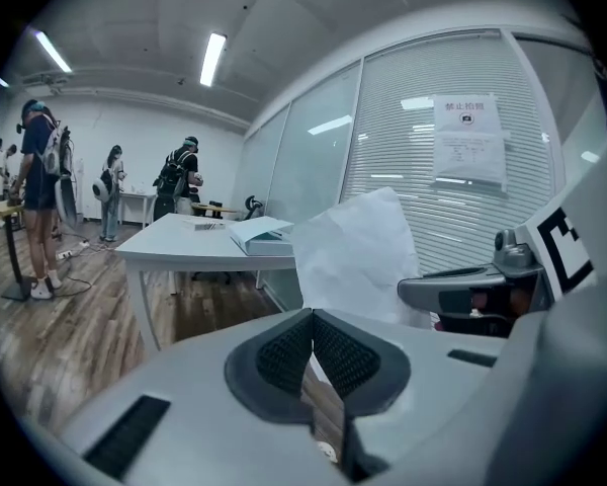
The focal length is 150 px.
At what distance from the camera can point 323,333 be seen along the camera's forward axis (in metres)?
0.094

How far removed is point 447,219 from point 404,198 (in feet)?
0.734

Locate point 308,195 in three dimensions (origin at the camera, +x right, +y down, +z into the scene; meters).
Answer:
(0.036, -0.381, 1.196)

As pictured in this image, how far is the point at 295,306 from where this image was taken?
1308 millimetres

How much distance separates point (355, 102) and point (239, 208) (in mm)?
2551

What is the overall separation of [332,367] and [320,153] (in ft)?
4.278

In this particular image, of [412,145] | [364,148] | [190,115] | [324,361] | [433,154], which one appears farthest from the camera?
[190,115]

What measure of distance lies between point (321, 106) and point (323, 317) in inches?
65.96

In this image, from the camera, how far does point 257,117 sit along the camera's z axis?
2569mm

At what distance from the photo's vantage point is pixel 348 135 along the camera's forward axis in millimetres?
878

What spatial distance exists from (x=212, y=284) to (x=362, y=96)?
87.08 inches

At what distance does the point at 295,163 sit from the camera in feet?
4.471

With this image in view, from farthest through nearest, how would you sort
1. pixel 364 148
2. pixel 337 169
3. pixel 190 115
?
1. pixel 190 115
2. pixel 337 169
3. pixel 364 148

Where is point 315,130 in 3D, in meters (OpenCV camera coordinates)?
(0.098, -1.013, 1.169)

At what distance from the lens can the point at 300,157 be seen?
130.6cm

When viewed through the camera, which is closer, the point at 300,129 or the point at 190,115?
the point at 300,129

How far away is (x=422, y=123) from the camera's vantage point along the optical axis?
0.515 metres

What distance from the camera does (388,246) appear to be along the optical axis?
170 mm

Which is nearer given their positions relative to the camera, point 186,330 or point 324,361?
point 324,361

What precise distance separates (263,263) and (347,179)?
72.1 cm

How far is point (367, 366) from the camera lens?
0.058 m

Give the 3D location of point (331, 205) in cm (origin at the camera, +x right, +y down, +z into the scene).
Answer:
(18.8, -25.8, 100.2)

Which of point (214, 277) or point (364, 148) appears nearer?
point (364, 148)
